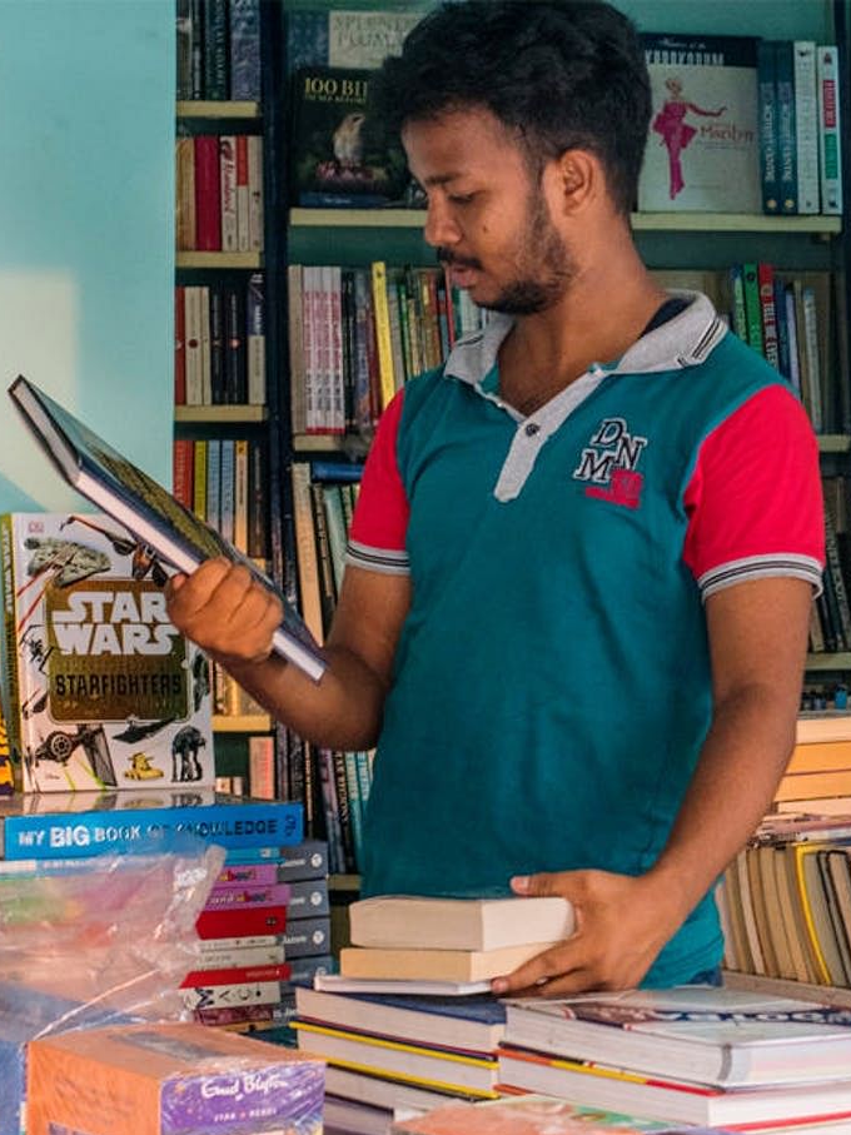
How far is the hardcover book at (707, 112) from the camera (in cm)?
867.9
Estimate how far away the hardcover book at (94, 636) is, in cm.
446.8
